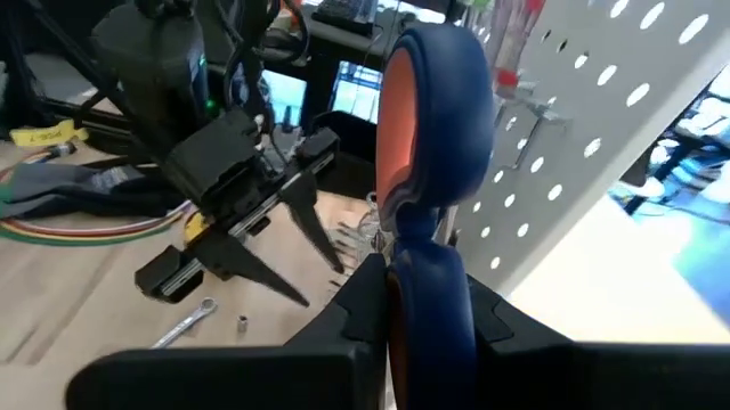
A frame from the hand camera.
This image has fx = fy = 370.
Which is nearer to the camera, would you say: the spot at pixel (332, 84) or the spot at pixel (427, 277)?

the spot at pixel (427, 277)

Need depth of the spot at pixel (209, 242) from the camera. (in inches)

~10.3 inches

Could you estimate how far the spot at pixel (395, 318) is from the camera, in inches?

~3.0 inches

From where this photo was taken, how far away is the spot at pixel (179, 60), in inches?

~9.0 inches

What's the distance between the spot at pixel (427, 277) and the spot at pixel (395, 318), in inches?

~0.6 inches

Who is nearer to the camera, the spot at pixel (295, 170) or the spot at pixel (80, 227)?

the spot at pixel (295, 170)

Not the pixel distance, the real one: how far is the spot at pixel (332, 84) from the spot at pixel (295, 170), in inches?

~28.4 inches

